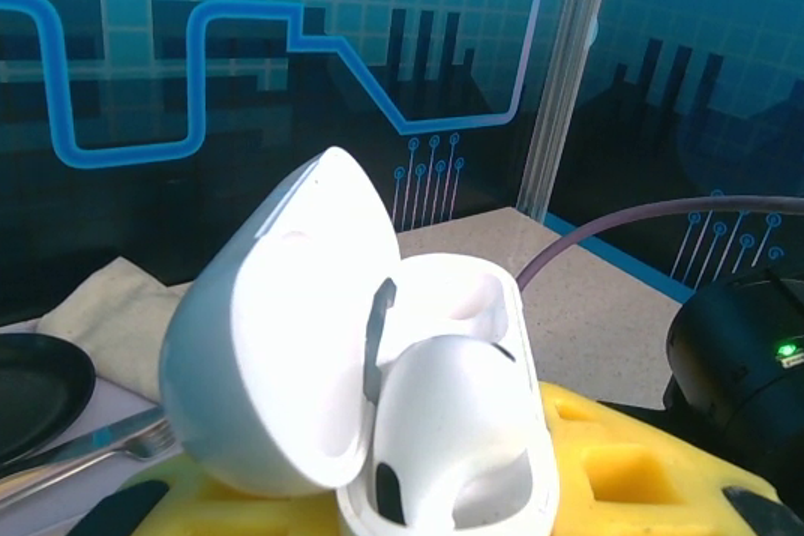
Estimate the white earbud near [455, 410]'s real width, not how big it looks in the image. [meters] 0.014 m
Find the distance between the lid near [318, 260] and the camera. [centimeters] 6.4 cm
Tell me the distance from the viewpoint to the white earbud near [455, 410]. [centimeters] 5.1 cm
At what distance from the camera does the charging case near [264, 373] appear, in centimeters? 4.4 cm
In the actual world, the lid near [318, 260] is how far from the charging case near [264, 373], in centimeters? 2.1 cm
